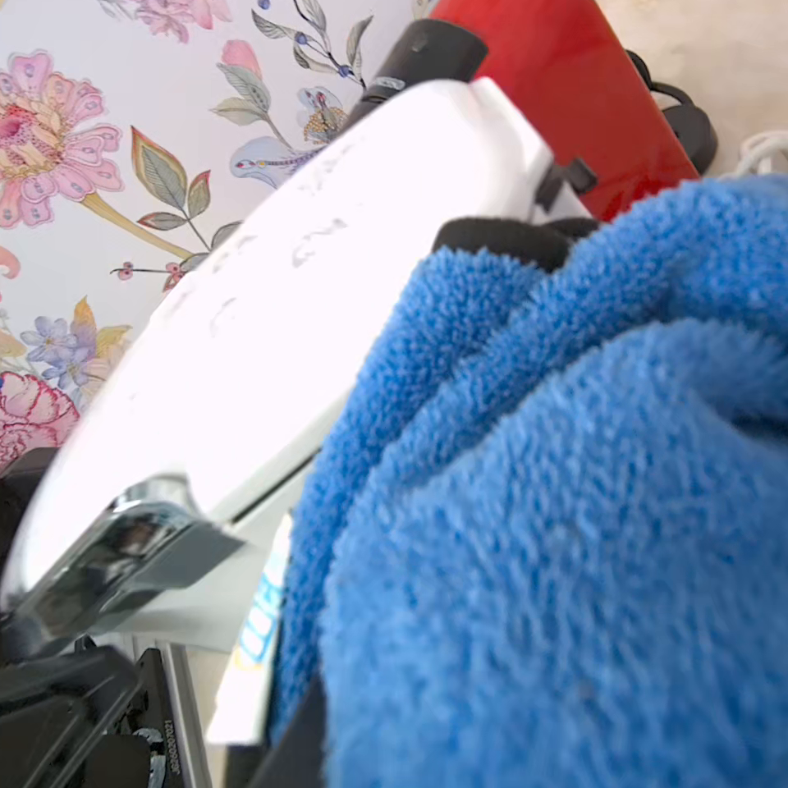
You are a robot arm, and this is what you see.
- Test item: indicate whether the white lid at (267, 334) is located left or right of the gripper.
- The answer is left.
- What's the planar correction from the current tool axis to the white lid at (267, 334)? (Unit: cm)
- Go 4.4 cm to the left and 3.1 cm up.
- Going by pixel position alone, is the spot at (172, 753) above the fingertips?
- No.
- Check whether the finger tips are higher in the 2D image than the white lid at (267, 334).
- No.
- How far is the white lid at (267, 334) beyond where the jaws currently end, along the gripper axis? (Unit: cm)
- It's 4.8 cm.
